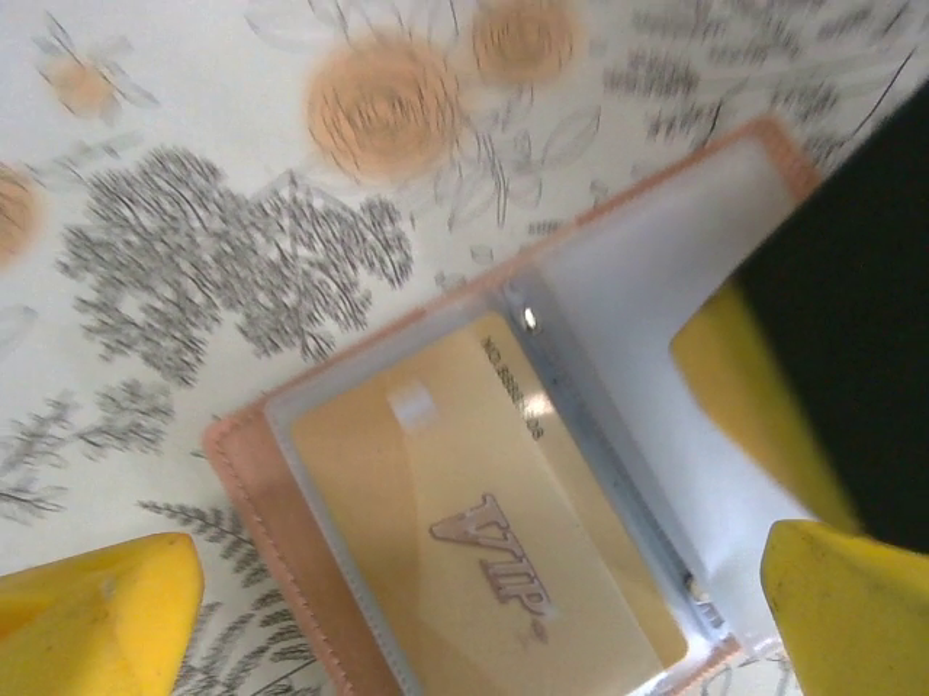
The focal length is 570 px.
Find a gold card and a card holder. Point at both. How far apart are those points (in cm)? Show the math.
Gold card: pixel (511, 583), depth ~ 11.9 cm
Card holder: pixel (495, 500), depth ~ 12.2 cm
Offset in the image plane ~ 1.7 cm
Depth offset = 12.2 - 11.9 = 0.3 cm
Total distance = sqrt(offset in the image plane**2 + depth offset**2) = sqrt(1.7**2 + 0.3**2) = 1.7 cm
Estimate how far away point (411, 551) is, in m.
0.121
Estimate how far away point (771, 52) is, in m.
0.151
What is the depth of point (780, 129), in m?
0.148
